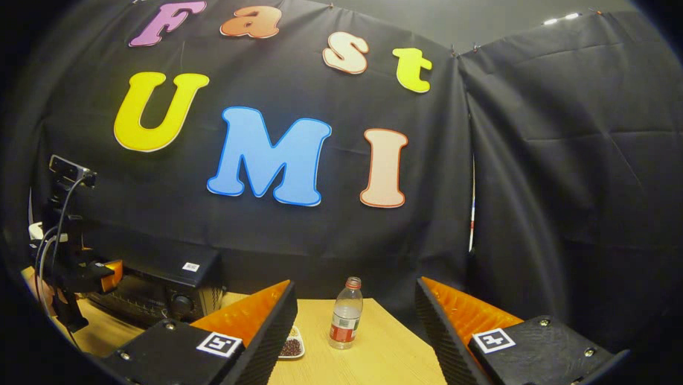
the spot at pixel x=271, y=116 or the spot at pixel x=195, y=280 nearer to camera

the spot at pixel x=195, y=280

Could you estimate how far the spot at pixel x=228, y=85 is from the camera?

0.577 m

Using depth, how far is the spot at pixel x=356, y=44 from the spot at pixel x=321, y=281?

0.973 m

How far off is the spot at pixel x=296, y=125 from whoever took this picture?

0.634 m

How far is the spot at pixel x=228, y=85 to the spot at pixel x=311, y=39?

0.382 m

Would you say the spot at pixel x=321, y=281 lies more than 0.4 m from where the camera is?

yes

